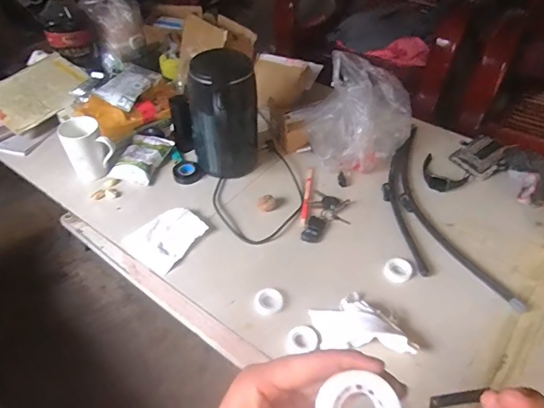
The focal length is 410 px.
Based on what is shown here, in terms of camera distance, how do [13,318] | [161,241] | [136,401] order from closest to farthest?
[161,241], [136,401], [13,318]

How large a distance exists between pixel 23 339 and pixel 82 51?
0.851 metres

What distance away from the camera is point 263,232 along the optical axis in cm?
83.2

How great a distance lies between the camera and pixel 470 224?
853 millimetres

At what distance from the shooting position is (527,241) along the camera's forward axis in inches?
32.01

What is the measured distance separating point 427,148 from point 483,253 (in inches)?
12.09

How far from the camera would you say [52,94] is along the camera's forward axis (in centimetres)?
105.1

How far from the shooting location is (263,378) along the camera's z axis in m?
0.267

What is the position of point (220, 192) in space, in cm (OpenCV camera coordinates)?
(-11.6, -2.6, 92.3)

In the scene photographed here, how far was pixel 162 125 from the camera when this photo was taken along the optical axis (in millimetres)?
1071

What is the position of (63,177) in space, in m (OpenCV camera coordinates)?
(-0.471, -0.059, 0.933)

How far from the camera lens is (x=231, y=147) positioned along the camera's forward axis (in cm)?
88.9

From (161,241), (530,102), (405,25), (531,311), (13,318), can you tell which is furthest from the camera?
(405,25)

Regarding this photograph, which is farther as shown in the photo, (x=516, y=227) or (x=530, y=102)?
(x=530, y=102)

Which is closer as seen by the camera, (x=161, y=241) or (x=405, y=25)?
(x=161, y=241)

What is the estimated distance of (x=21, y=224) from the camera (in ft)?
4.759

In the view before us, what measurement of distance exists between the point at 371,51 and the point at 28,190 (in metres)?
1.410

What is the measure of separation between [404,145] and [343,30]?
0.934m

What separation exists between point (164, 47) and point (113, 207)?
60.0cm

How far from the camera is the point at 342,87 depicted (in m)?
0.929

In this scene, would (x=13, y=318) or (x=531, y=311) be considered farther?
(x=13, y=318)

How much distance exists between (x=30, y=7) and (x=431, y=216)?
2.121 metres

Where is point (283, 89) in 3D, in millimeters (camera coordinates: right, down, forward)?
(31, -298, 1074)
